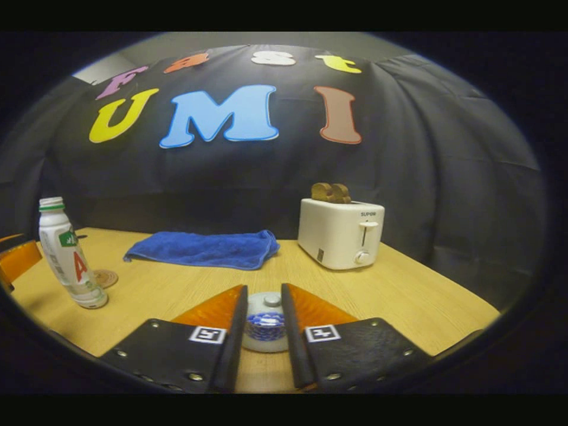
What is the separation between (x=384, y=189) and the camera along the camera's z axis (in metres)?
0.573

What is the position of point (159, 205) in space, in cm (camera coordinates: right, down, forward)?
(-39.9, -3.6, 47.9)

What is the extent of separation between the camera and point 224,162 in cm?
47.8

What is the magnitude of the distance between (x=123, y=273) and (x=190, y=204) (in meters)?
0.318

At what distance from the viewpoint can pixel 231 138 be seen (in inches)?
18.33

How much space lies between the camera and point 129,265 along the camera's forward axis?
0.260 m

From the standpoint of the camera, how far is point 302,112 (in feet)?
1.575

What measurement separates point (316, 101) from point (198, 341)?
0.677 meters

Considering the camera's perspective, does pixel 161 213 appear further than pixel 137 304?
Yes

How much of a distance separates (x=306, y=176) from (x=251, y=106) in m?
0.306

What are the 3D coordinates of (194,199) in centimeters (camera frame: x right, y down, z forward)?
(-26.6, -5.0, 49.0)

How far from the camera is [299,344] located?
0.194ft

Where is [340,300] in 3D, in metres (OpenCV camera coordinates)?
(0.099, 0.155, 0.244)

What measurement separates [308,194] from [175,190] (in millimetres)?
409

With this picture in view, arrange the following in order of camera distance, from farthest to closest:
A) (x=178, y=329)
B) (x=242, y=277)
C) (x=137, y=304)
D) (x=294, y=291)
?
(x=242, y=277)
(x=137, y=304)
(x=294, y=291)
(x=178, y=329)

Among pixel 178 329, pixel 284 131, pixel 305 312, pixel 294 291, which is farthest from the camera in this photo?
pixel 284 131

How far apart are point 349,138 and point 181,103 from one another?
57.9 centimetres

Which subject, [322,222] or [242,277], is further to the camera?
[322,222]

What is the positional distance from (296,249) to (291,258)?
0.067m

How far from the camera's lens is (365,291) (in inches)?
10.61

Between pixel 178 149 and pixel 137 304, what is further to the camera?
pixel 178 149

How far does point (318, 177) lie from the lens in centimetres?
53.3

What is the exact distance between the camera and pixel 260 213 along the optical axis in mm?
531
